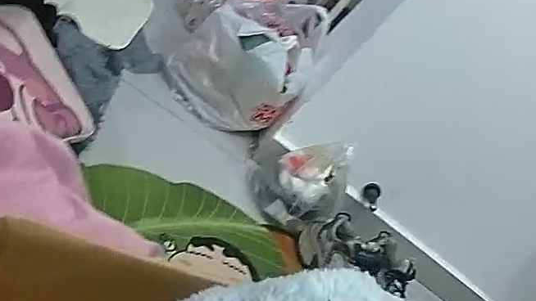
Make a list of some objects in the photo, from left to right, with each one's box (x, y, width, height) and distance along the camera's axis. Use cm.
- green leaf-shaped mat: [84, 164, 201, 115], 108.7 cm
- white plastic bag: [248, 143, 105, 88], 122.1 cm

